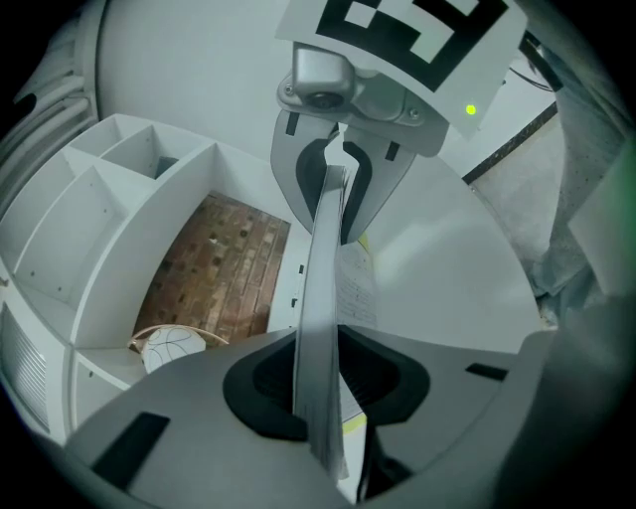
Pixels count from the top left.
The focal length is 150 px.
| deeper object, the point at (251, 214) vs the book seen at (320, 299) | The point at (251, 214). |
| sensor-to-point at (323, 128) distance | 76 millimetres. |
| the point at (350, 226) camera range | 125 millimetres. |
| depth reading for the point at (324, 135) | 79 millimetres. |
